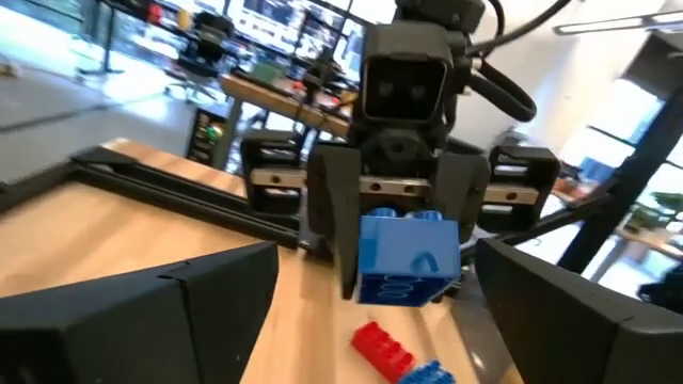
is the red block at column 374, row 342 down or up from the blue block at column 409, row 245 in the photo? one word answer down
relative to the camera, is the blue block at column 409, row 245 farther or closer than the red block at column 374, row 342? closer
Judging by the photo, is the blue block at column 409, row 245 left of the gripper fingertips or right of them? right
